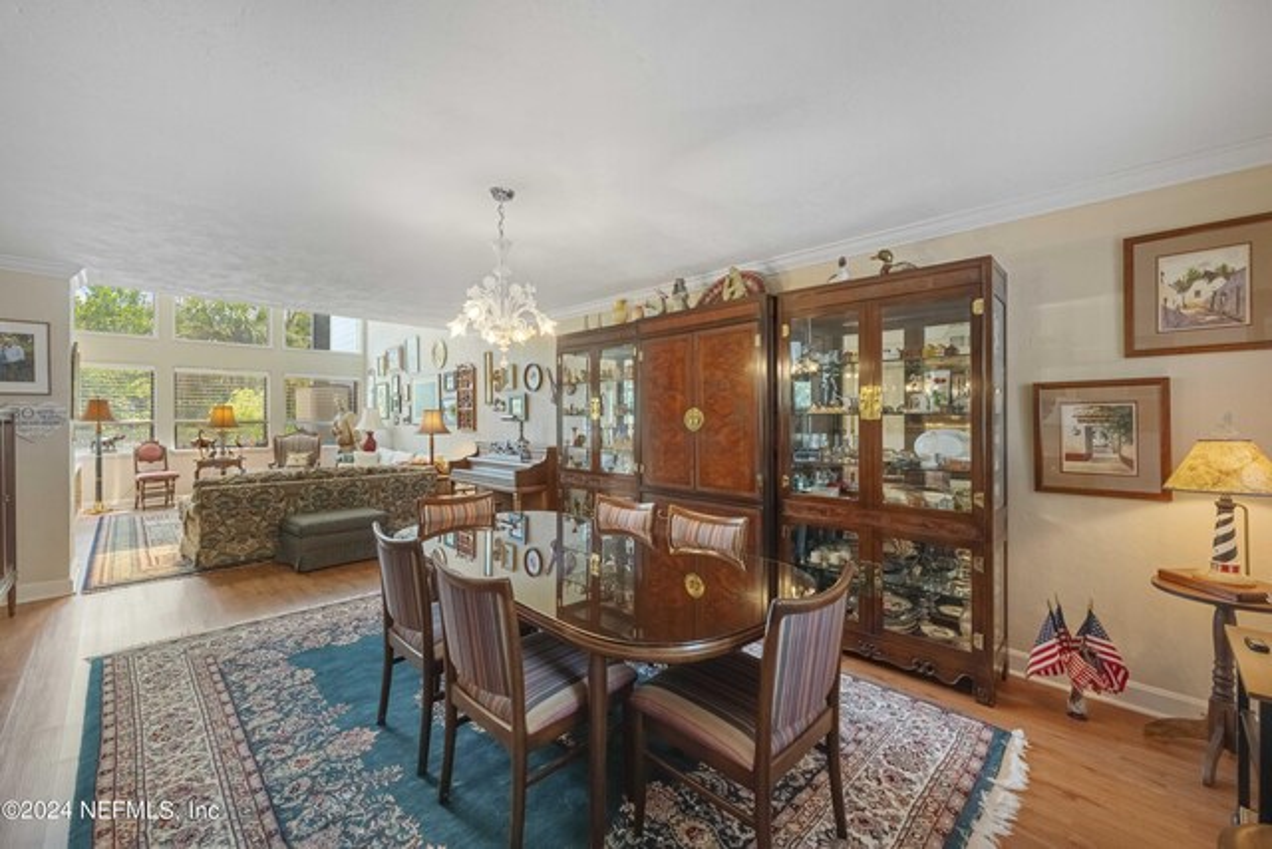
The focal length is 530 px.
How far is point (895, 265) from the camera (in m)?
2.957
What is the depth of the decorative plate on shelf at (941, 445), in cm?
276.0
